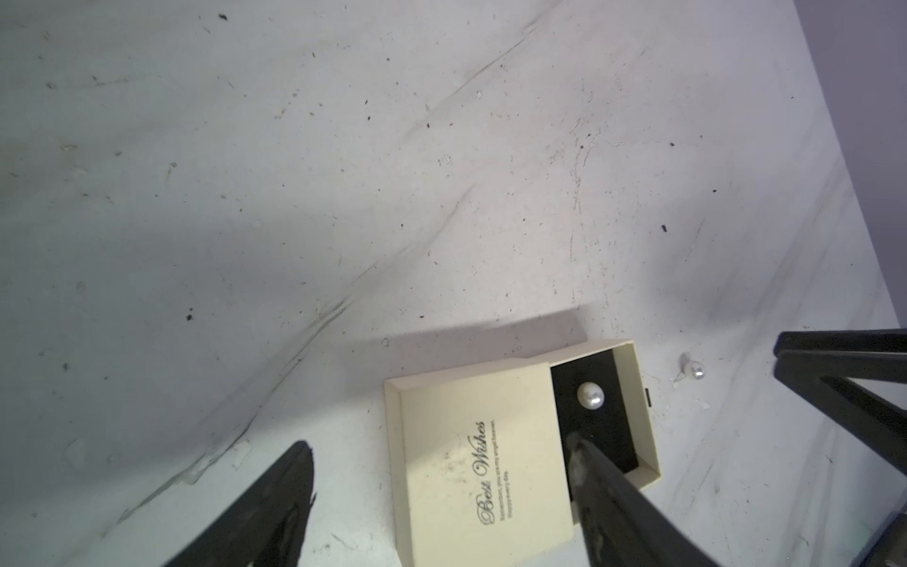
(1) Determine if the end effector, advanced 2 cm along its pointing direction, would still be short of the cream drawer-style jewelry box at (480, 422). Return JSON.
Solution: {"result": true}
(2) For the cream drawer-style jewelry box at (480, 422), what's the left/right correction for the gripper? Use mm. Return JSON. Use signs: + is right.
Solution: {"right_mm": 15}
